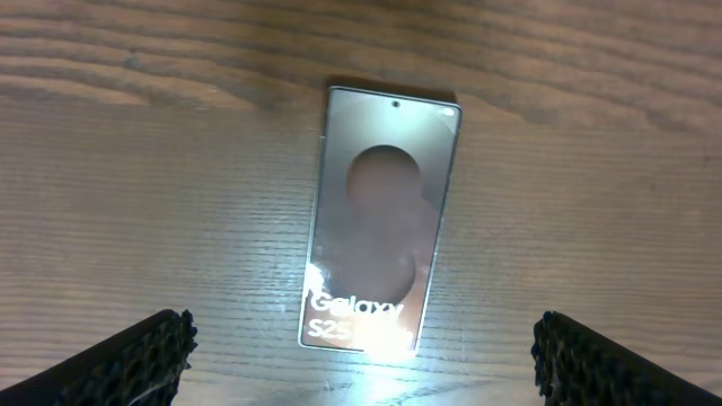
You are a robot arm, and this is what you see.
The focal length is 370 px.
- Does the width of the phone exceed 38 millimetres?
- yep
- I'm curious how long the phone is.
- 160 millimetres or so.
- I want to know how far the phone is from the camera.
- 208 millimetres.
